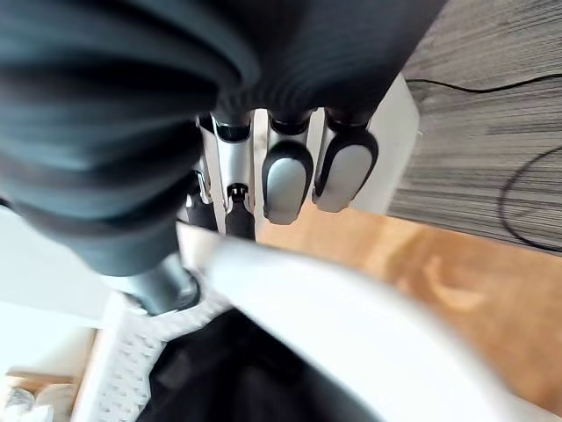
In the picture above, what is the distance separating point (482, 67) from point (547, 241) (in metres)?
0.47

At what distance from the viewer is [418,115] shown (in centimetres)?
73.4

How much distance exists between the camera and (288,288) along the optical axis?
0.09 m

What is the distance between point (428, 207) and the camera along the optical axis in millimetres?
662

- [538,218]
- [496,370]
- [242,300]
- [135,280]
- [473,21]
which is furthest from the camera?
[473,21]

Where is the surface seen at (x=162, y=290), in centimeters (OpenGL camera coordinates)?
(-3.3, -2.0, -7.9)

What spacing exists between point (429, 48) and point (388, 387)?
105.8 cm

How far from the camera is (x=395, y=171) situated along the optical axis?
71.7 centimetres

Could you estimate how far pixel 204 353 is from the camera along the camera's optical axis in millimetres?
89

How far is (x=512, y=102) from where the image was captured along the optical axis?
576 millimetres

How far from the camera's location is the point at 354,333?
87mm

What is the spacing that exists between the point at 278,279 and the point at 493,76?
837 mm

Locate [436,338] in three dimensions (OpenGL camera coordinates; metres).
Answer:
(0.045, -0.032, -0.073)

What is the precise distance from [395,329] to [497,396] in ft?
0.09

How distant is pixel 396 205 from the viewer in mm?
740

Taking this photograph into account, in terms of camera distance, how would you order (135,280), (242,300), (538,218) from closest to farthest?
(135,280) → (242,300) → (538,218)

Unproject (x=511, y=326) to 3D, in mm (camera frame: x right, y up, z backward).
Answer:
(124, -55, -138)

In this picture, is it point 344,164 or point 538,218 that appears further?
point 538,218

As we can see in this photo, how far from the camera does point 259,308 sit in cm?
9.3

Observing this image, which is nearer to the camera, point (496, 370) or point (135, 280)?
point (135, 280)

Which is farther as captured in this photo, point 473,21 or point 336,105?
point 473,21

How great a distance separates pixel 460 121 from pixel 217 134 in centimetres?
77.2

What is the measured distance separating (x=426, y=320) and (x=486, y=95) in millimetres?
796
